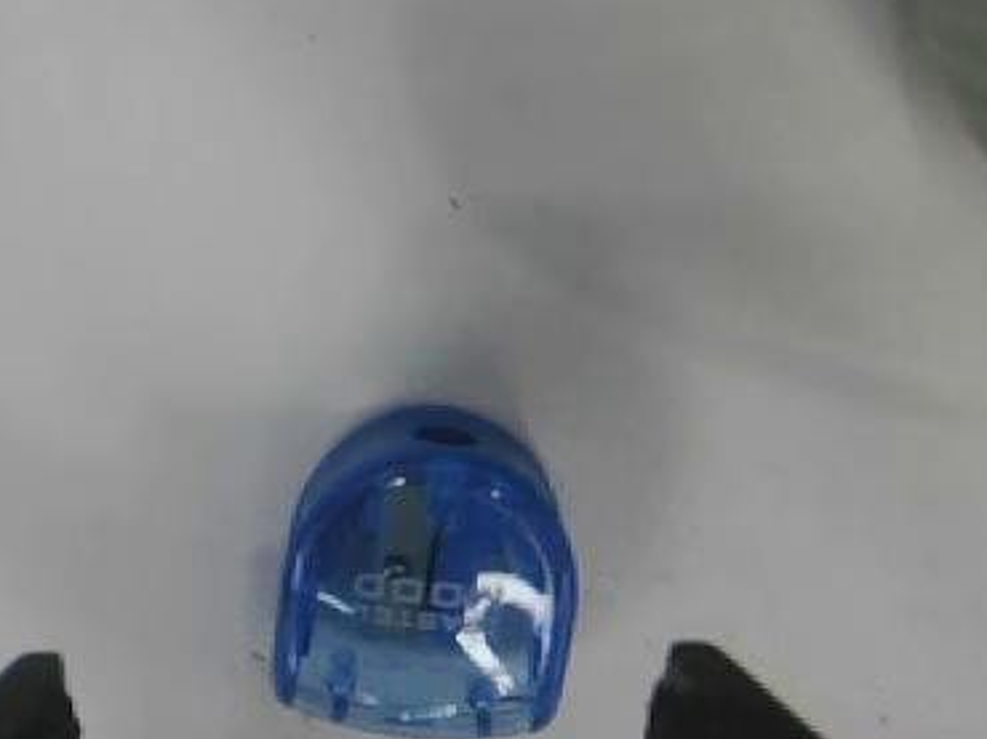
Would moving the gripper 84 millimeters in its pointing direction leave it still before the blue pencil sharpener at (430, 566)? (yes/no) no
